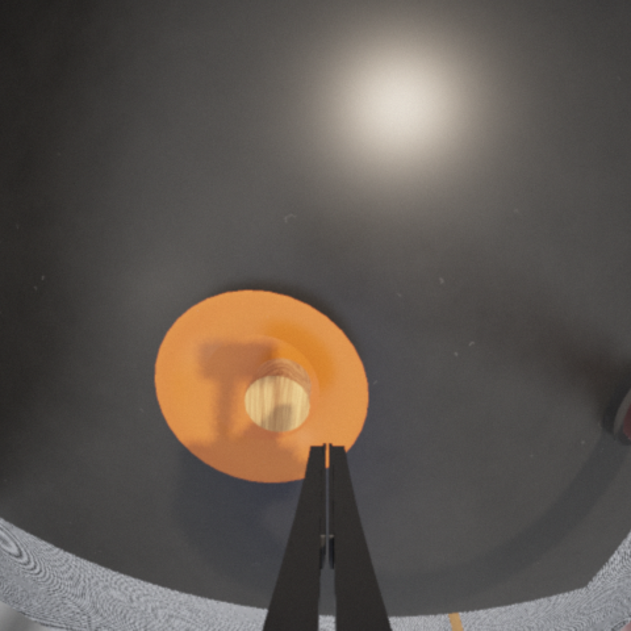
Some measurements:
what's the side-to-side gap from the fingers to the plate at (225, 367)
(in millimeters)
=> 79 mm to the left
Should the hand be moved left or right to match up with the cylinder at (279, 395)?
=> left
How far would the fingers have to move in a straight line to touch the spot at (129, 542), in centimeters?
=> 40.4 cm
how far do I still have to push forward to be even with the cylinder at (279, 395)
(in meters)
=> 0.121 m
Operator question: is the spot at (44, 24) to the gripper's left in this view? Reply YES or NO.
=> YES
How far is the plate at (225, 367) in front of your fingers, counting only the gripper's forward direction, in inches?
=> 5.9 in
